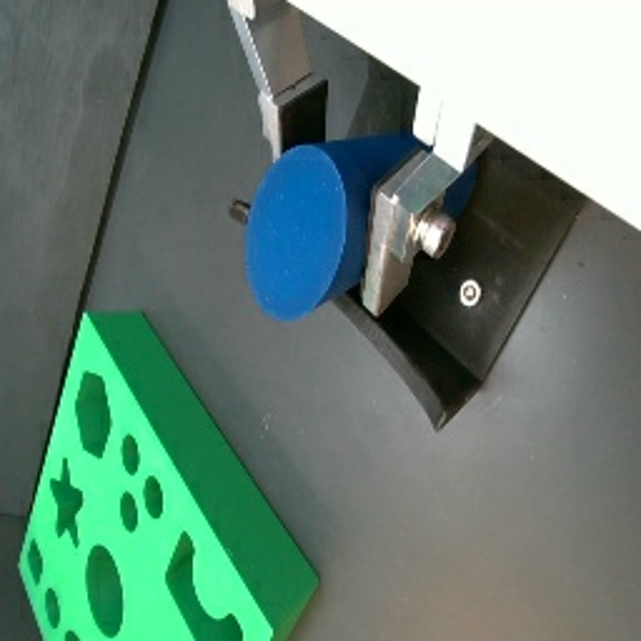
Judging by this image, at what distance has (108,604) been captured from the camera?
0.317 meters

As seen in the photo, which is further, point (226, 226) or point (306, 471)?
point (226, 226)

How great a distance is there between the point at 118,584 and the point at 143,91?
32.0cm

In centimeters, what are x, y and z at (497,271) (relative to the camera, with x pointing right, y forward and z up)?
(8.8, 18.6, 1.9)

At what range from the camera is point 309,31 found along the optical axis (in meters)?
0.250

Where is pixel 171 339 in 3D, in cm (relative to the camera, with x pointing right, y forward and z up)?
(-11.8, 32.6, -1.0)

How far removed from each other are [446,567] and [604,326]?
0.387 feet

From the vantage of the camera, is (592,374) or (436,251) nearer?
(436,251)

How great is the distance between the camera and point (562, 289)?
0.584ft

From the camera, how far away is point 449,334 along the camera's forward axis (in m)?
0.198

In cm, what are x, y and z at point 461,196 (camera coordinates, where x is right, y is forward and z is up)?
(7.0, 18.4, 4.5)

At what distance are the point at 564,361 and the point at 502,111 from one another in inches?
5.64

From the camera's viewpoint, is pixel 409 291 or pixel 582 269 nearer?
pixel 582 269

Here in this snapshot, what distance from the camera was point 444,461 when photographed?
0.683ft

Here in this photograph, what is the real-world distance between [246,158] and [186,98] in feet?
0.257

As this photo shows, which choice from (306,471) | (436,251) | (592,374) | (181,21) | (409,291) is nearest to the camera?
(436,251)

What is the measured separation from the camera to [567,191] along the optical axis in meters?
0.169

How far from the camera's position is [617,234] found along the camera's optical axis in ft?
0.548

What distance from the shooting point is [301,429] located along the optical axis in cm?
25.7

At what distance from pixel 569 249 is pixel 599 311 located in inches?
0.95

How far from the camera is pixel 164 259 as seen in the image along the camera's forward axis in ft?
1.081

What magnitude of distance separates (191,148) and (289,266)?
0.218m

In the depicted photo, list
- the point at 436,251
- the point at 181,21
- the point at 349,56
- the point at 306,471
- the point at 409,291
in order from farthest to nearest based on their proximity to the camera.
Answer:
the point at 181,21 > the point at 306,471 > the point at 349,56 > the point at 409,291 > the point at 436,251
